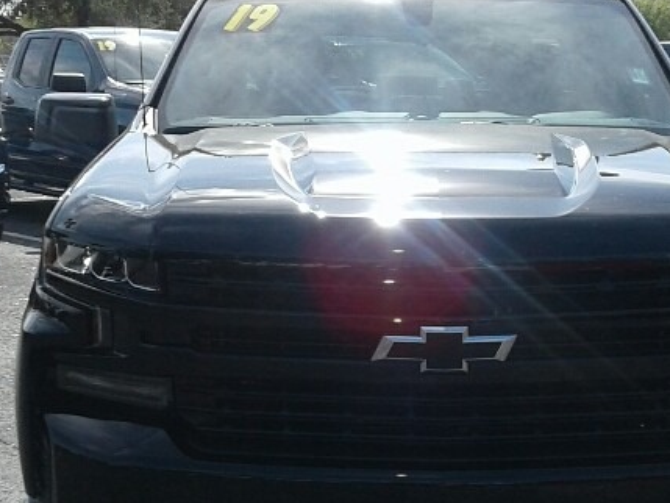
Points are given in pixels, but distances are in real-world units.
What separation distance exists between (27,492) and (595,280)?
1347 mm

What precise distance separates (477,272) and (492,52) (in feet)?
5.86

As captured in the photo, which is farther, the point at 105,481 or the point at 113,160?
the point at 113,160

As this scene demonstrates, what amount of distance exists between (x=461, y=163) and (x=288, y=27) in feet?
4.77

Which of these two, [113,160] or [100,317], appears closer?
[100,317]

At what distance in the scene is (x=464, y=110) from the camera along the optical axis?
14.6ft

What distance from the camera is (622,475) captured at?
306 centimetres

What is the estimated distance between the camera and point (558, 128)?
4.24 metres

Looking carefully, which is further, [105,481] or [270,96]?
[270,96]

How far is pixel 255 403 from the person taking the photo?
3.15m

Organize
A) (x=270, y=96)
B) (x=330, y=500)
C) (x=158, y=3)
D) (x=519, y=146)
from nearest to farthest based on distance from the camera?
(x=330, y=500)
(x=519, y=146)
(x=270, y=96)
(x=158, y=3)

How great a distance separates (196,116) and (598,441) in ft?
6.02

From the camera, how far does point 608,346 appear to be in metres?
3.13

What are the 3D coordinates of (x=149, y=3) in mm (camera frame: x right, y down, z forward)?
(-5433, -7258, 45270)

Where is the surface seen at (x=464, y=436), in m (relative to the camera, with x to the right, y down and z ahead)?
(0.26, 0.38, 3.11)

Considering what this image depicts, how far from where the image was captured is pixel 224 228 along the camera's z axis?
126 inches

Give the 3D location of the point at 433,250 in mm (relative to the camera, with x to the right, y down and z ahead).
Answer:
(200, -2, 3099)

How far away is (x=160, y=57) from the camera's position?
14.0 m

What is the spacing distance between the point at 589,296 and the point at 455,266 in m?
0.29

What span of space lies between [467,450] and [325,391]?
0.31m

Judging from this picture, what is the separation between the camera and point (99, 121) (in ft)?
16.9

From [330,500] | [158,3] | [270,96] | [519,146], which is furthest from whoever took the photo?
[158,3]

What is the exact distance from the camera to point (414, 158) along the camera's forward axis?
3672mm
